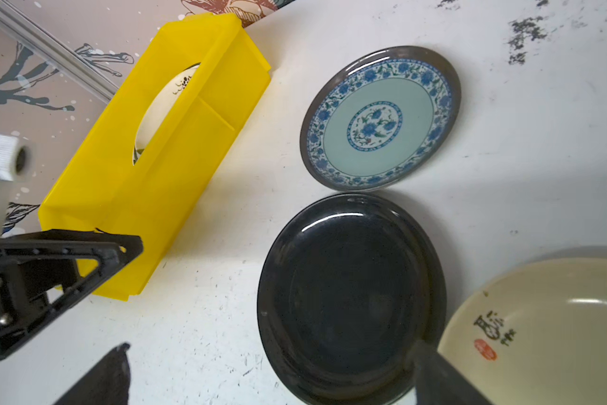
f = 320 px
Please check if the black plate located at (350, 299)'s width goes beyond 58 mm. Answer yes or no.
yes

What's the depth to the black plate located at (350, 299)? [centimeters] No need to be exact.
25 cm

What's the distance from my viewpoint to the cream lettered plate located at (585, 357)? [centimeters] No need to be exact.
17 cm

